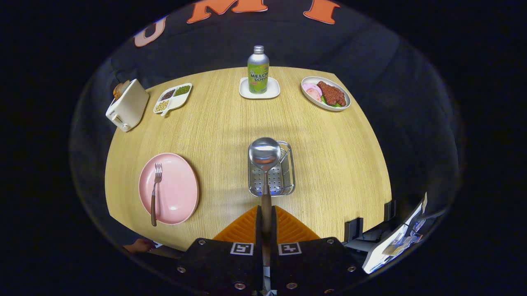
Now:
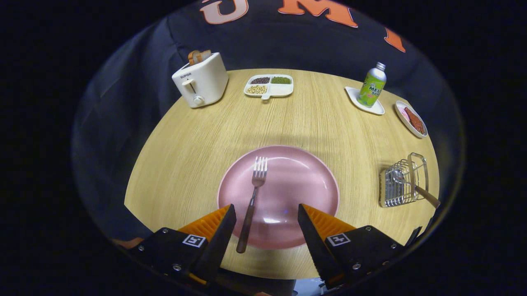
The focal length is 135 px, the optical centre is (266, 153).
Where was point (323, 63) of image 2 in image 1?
[230, 58]
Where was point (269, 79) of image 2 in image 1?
[174, 91]
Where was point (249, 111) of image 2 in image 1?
[155, 127]
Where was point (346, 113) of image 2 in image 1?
[228, 108]
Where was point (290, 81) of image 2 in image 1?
[189, 89]
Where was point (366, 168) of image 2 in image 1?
[236, 158]
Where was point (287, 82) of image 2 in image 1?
[186, 90]
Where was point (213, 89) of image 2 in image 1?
[133, 115]
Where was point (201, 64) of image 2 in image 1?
[120, 99]
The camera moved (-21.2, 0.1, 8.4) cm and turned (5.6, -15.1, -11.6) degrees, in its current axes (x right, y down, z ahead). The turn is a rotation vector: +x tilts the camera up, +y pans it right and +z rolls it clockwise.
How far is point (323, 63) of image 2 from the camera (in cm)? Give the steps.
In image 1: (230, 58)
Lens distortion: too large to triangulate
Estimated depth ≈ 47.2 cm
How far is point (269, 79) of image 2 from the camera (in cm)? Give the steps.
In image 1: (174, 91)
Lens distortion: too large to triangulate
Estimated depth ≈ 44.1 cm
